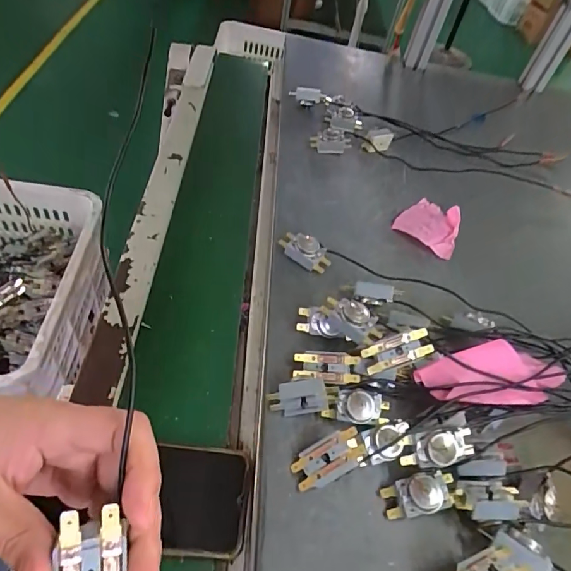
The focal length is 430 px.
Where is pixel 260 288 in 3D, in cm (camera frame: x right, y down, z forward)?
(-2.8, 0.4, 48.5)

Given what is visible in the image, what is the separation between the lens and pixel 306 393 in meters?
0.35

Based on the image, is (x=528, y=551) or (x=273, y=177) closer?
(x=528, y=551)

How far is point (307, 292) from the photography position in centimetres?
44.8

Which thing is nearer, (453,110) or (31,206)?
(31,206)

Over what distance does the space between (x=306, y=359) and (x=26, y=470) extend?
0.24 m

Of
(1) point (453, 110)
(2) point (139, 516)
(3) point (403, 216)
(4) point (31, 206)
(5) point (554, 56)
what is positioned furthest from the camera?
(1) point (453, 110)

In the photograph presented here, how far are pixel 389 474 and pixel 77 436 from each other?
9.79 inches

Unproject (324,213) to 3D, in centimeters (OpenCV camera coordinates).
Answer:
(4.9, -9.0, 53.8)

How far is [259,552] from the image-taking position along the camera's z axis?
306 mm

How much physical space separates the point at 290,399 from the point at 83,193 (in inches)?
20.83

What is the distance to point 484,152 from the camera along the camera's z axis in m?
0.72

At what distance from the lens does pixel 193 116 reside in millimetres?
669

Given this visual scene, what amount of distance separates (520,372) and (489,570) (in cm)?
16.7

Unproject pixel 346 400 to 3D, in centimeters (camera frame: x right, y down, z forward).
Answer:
(5.2, 9.7, 36.3)

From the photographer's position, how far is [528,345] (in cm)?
41.0

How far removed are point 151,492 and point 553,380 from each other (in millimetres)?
354

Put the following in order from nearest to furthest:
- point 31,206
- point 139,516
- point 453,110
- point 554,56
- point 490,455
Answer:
point 139,516
point 490,455
point 31,206
point 554,56
point 453,110

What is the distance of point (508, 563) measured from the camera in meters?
0.29

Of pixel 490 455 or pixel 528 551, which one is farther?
pixel 490 455

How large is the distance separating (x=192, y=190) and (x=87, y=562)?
16.96 inches

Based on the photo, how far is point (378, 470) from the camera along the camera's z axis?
0.35 metres

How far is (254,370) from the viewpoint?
422 mm
